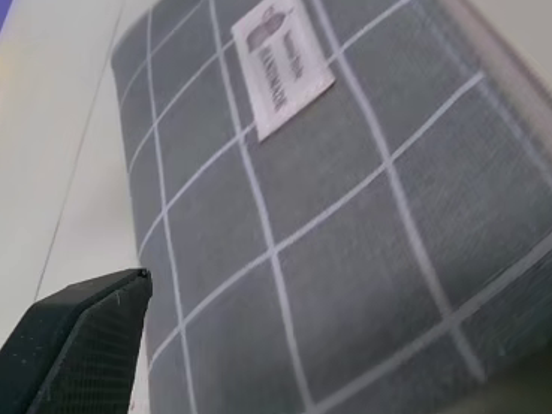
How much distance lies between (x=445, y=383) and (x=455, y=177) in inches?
1.34

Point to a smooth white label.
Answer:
(281,59)

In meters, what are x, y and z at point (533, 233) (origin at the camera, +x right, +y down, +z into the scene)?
(0.037, 0.004, 0.084)

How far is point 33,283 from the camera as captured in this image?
0.901 feet

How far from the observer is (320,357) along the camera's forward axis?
0.105 meters

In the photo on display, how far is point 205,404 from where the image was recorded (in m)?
0.125

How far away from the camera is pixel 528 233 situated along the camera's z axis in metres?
0.084

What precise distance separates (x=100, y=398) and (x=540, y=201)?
0.067m

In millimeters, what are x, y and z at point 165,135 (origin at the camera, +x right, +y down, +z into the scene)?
(-34, -22, 186)

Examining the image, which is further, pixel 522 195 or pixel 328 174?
pixel 328 174

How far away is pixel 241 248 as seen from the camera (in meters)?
0.136

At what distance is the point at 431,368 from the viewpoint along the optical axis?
90 mm

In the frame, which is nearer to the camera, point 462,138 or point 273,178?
point 462,138

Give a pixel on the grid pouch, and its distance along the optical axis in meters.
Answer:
(325, 250), 0.116 meters

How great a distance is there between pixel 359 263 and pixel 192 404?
5.2cm

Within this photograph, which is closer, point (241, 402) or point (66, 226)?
point (241, 402)

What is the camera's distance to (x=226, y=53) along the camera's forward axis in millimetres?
178

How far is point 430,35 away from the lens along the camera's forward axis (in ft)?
0.393

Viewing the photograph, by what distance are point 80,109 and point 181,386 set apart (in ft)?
0.747
